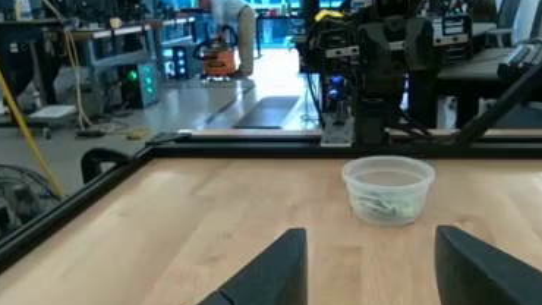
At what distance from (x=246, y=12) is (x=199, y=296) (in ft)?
14.63

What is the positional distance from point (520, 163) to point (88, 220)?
1.982ft

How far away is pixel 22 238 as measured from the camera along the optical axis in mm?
536

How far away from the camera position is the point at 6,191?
183.2 cm

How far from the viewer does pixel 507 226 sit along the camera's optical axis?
0.50 m

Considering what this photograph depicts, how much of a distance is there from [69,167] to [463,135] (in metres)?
3.23

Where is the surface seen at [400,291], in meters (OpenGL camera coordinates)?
(0.114, -0.121, -0.403)

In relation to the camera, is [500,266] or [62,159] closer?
[500,266]

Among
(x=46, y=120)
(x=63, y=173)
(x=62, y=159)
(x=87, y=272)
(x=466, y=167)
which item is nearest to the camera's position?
(x=87, y=272)

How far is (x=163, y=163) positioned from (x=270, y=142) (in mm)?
178

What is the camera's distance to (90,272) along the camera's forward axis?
48.2 cm

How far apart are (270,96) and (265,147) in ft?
12.92

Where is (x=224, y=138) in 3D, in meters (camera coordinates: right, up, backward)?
(-0.079, 0.025, -0.863)

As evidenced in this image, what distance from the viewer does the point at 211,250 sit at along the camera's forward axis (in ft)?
1.65

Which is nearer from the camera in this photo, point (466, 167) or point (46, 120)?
point (466, 167)

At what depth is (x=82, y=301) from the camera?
43.5 centimetres

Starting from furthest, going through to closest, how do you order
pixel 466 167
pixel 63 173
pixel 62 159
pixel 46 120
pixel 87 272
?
pixel 46 120
pixel 62 159
pixel 63 173
pixel 466 167
pixel 87 272

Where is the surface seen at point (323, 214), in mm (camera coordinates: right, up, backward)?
(63, -75, -565)

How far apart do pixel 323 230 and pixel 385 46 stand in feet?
0.75

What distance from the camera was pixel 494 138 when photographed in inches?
29.84

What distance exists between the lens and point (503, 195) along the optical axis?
22.62 inches

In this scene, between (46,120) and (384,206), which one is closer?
(384,206)

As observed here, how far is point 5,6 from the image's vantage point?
4.60m
